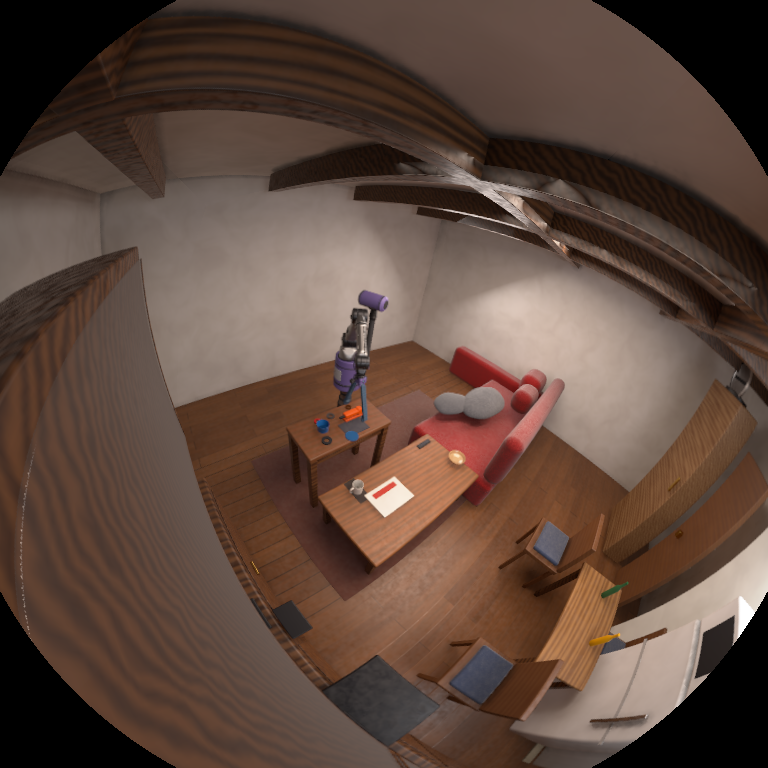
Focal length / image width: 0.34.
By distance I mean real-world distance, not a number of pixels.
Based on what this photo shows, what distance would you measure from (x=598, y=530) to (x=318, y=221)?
4361 millimetres

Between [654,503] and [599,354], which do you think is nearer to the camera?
[654,503]

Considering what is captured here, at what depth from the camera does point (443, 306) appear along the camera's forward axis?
485.6cm

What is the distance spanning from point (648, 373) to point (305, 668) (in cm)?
468.8

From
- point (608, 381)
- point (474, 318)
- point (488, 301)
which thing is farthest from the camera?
point (474, 318)

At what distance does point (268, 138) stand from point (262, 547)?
2928 millimetres

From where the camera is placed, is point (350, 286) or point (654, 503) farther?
point (350, 286)

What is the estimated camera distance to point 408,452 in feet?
8.08

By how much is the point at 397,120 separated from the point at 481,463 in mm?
2794

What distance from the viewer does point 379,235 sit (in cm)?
361.7

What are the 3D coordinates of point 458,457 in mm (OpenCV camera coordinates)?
(747, 737, 2495)

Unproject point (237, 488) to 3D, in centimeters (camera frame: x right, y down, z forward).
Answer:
(-144.8, 103.3, 218.1)

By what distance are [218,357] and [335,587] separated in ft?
9.71

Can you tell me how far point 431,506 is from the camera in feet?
6.55

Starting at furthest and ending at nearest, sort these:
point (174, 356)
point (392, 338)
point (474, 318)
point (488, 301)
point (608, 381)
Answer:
1. point (392, 338)
2. point (474, 318)
3. point (488, 301)
4. point (608, 381)
5. point (174, 356)

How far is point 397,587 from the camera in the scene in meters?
1.72

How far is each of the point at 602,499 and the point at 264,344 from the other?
542.8cm

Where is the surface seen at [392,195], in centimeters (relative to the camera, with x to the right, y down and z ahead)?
(8.9, -197.9, 227.1)

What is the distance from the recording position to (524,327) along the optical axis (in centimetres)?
378.4

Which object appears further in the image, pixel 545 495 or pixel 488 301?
pixel 488 301

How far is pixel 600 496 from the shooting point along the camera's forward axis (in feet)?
8.91

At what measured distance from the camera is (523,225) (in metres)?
1.51

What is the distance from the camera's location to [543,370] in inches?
146.69
